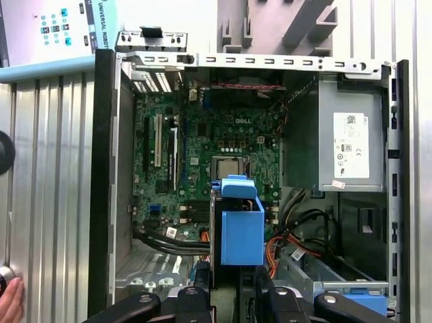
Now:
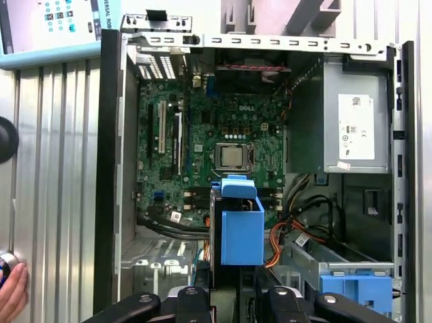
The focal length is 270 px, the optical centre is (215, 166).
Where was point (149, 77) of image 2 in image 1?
[145, 91]
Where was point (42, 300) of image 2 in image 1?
[38, 313]
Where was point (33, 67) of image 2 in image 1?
[29, 80]
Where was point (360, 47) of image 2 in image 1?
[354, 66]
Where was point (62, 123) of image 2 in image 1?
[58, 136]
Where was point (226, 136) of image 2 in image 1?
[222, 149]
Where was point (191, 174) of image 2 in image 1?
[187, 187]
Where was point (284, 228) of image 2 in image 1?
[280, 242]
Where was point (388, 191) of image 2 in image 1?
[383, 210]
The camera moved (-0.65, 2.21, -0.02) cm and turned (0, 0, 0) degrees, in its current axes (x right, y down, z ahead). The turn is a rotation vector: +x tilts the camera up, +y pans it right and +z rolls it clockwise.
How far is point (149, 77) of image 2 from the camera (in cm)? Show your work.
Match in image 1: (145, 91)
Lens distortion: small
Without the rotation = (145, 91) rotated by (0, 0, 0) degrees = (145, 91)
Parallax in y = 91 − 77 = 14 px
Pixels from centre = 91 − 166 = -75 px
Depth = (focal length × move down − pixels from centre × move ahead) / parallax = (270 × 2.21 − (-75) × (-0.02)) / 14 = (596.7 − 1.5) / 14 = 595.2 / 14 = 42.5 cm
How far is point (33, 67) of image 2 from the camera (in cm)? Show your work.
Match in image 1: (29, 80)
Lens distortion: small
Without the rotation = (29, 80) rotated by (0, 0, 0) degrees = (29, 80)
Parallax in y = 80 − 67 = 13 px
Pixels from centre = 80 − 166 = -86 px
Depth = (focal length × move down − pixels from centre × move ahead) / parallax = (270 × 2.21 − (-86) × (-0.02)) / 13 = (596.7 − 1.72) / 13 = 594.98 / 13 = 45.8 cm
